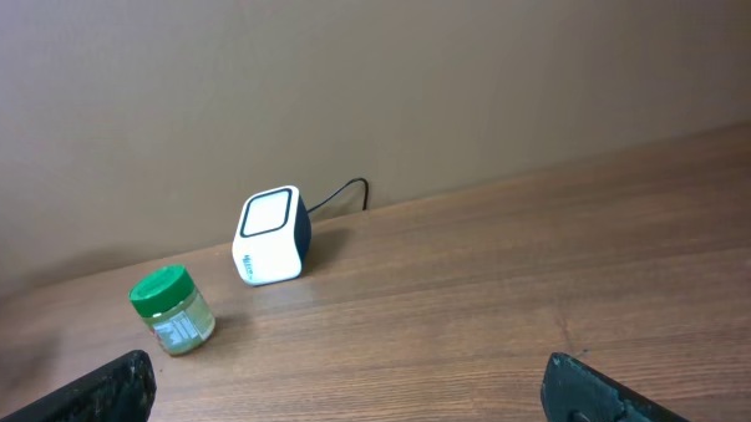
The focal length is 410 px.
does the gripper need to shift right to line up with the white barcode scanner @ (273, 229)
no

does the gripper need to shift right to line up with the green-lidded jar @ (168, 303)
no

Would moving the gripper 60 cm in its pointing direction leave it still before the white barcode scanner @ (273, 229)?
no

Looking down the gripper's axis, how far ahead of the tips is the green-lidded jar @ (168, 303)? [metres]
0.280 m

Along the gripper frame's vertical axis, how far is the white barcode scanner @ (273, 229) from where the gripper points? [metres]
down: 0.154 m

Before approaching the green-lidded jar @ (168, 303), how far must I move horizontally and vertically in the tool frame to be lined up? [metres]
left: 0.193 m / down: 0.184 m

